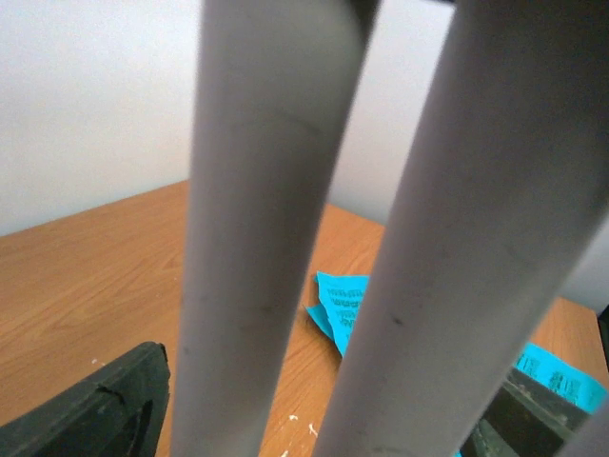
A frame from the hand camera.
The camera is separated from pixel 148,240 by 20.3 in.
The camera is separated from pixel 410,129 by 25.5 in.
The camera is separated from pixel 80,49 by 18.6 in.
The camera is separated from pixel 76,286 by 16.2 in.
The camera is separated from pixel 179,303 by 16.5 in.
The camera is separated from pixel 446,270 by 1.6 in.
